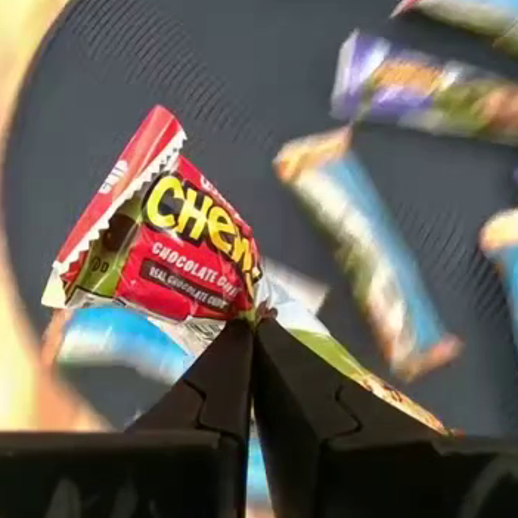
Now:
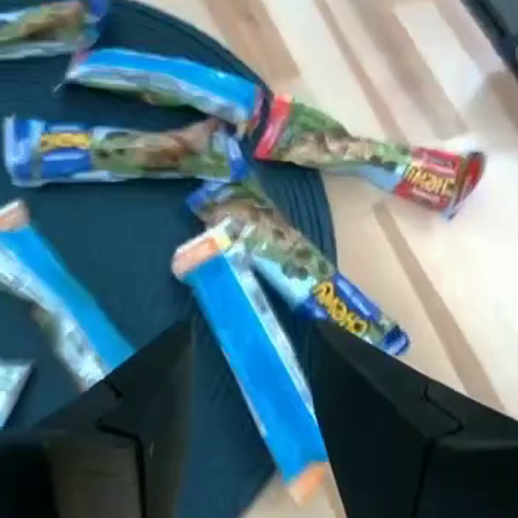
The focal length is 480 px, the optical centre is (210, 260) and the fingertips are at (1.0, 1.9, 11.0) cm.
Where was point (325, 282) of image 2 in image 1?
out of view
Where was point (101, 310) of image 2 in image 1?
[416, 267]
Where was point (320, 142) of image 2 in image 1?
out of view
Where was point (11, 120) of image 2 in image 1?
[351, 40]
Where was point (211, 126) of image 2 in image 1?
out of view
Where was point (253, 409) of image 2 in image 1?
out of view
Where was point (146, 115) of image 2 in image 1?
[494, 64]
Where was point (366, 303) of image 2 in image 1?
out of view
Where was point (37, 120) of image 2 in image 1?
[379, 46]
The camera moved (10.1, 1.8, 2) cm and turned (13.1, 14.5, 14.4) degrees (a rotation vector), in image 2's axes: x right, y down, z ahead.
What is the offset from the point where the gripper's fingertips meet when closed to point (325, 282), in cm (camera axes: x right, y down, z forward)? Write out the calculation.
Same point in image 1: out of view, so can't triangulate
Estimated depth: about 25.3 cm
Right of the camera = (x - centre x) * depth / focal length = (325 - 210) * 25.3 / 480 = 6.1 cm
Down from the camera = (y - centre y) * depth / focal length = (282 - 260) * 25.3 / 480 = 1.2 cm
From the fingertips = (right, down, depth) - fingertips = (6.1, 1.2, 25.3) - (1.0, 1.9, 11.0) = (5.1, -0.7, 14.3) cm
Is that point where the fingertips would close? no
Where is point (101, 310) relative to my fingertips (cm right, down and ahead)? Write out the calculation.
Same point in image 1: (416, 267)
Lens distortion: small
With the camera's turn undone = (416, 267) rotated by (-13.1, -14.5, -14.4) degrees = (296, 339)
Parallax in x = 296 - 101 = 195 px
Pixels from centre = 296 - 210 = 86 px
Depth = (focal length * move right - pixels from centre * move ahead) / parallax = (480 * 10.1 - 86 * 2) / 195 = (4848 - 172) / 195 = 4676 / 195 = 24.0 cm
Right of the camera = (x - centre x) * depth / focal length = (101 - 210) * 24.0 / 480 = -5.5 cm
Down from the camera = (y - centre y) * depth / focal length = (310 - 260) * 24.0 / 480 = 2.5 cm
From the fingertips = (right, down, depth) - fingertips = (-5.5, 2.5, 24.0) - (1.0, 1.9, 11.0) = (-6.5, 0.6, 13.0) cm
Is that point where the fingertips would close? no
